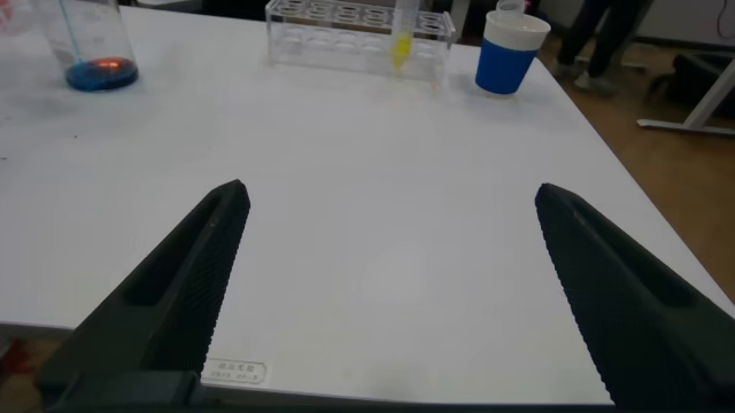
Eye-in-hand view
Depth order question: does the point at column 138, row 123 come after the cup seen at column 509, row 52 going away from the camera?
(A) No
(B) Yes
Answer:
A
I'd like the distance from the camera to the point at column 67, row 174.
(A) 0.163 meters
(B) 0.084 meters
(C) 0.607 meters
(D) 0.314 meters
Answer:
D
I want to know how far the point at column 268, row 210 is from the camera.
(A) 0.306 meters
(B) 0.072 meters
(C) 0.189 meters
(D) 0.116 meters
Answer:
A
